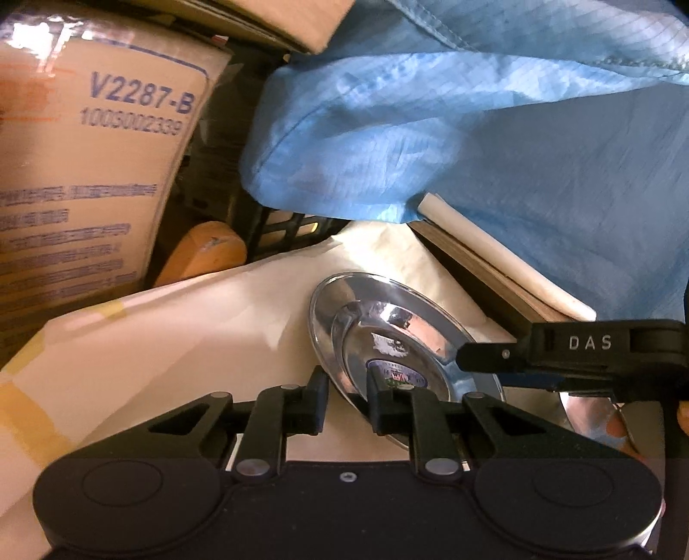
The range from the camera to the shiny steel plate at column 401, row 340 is 8.8 inches.
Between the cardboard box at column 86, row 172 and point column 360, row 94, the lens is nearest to the cardboard box at column 86, row 172.
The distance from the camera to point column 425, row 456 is 2.5 inches.
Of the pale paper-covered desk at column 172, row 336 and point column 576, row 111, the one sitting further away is point column 576, row 111.
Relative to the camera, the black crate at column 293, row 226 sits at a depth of 10.0 inches.
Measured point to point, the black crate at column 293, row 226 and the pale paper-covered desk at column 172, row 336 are 6.2 inches apart.
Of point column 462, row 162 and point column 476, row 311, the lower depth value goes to point column 462, row 162.
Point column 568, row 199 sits 9.9 inches from the camera.
